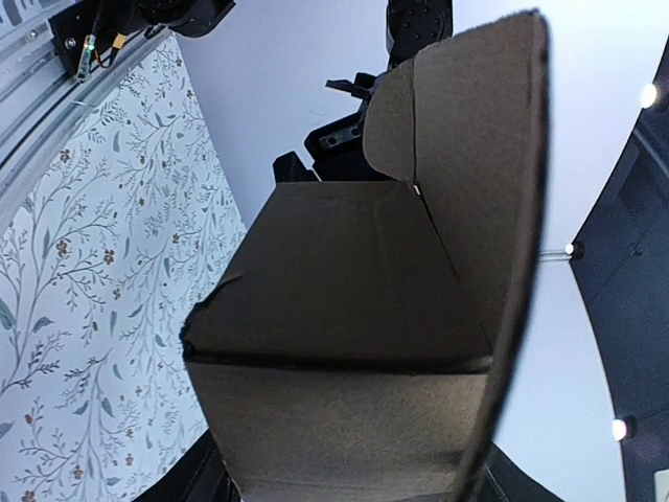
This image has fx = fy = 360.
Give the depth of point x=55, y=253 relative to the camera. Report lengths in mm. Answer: Around 270 mm.
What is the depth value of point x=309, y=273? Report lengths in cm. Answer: Roughly 7.8 cm from the viewpoint.
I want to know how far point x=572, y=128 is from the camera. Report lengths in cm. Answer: I'd estimate 61.5 cm.
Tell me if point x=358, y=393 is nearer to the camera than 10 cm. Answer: yes
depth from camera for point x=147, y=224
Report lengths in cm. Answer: 44.0 cm from the camera.
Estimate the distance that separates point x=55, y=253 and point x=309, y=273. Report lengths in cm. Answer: About 32.7 cm apart.
